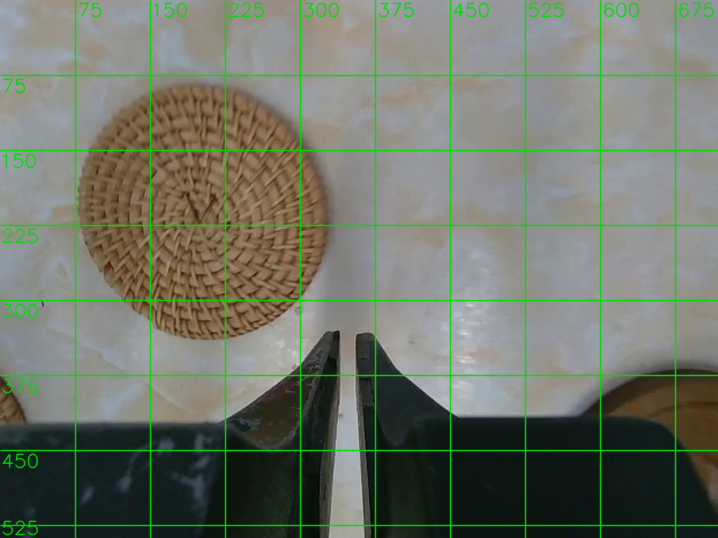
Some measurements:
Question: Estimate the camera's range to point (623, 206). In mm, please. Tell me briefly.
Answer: Close to 174 millimetres.

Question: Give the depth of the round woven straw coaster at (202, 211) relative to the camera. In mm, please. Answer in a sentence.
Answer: That's 171 millimetres.

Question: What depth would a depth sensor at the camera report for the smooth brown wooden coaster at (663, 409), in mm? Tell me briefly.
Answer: 181 millimetres from the camera.

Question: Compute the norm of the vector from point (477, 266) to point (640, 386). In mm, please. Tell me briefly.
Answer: 86 millimetres

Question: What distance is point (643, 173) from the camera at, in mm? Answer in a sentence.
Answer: It's 171 millimetres away.

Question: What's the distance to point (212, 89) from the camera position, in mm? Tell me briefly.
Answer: Around 165 millimetres.

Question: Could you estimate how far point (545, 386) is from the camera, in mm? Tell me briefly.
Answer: 190 millimetres from the camera.

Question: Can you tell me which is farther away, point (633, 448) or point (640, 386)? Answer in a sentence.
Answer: That would be point (640, 386).

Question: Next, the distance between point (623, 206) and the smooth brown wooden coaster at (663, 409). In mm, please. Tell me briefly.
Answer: 86 millimetres

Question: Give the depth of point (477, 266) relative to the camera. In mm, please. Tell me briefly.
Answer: Roughly 180 millimetres.

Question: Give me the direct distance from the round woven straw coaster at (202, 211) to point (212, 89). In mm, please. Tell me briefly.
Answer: Roughly 46 millimetres in a straight line.

